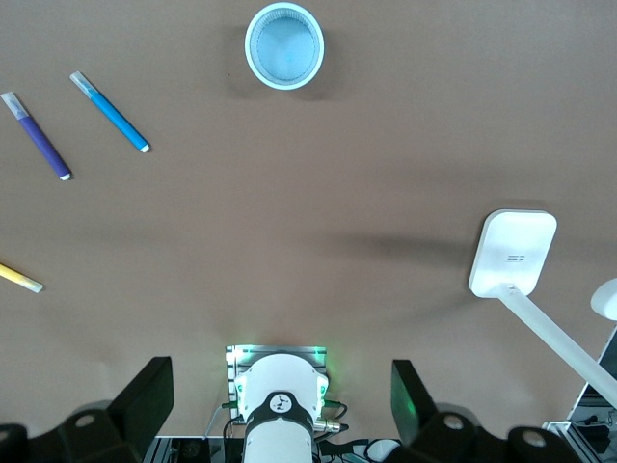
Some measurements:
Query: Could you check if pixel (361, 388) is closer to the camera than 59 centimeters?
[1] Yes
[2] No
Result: [2]
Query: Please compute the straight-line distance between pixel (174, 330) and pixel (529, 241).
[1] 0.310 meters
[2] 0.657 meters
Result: [2]
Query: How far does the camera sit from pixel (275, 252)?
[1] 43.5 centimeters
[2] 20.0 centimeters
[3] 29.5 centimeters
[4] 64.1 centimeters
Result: [4]
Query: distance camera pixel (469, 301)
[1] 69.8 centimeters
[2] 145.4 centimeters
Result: [1]
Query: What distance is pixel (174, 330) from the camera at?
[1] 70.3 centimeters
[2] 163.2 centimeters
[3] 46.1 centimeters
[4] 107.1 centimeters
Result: [1]
